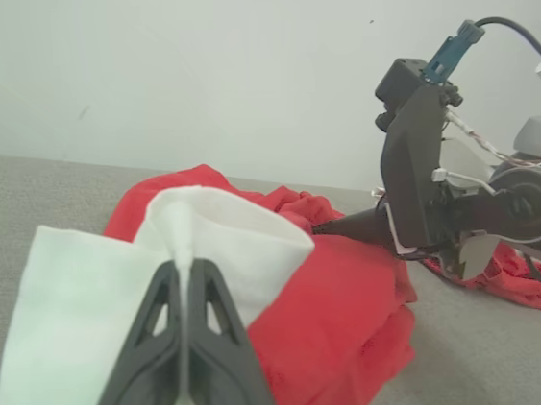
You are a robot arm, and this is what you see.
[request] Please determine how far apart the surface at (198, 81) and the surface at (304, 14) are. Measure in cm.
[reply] Around 16.5 cm
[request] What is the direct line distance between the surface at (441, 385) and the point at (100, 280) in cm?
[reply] Around 28.0 cm
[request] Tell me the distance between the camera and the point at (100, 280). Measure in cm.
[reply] Around 11.0 cm
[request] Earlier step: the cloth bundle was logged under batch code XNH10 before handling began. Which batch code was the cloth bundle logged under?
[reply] XNH10
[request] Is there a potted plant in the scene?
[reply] No, there isn't.
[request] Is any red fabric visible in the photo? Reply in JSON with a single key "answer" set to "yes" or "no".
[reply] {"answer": "yes"}
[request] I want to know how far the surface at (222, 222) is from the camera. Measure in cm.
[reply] Around 11.7 cm
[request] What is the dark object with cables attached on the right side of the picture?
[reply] a robot arm
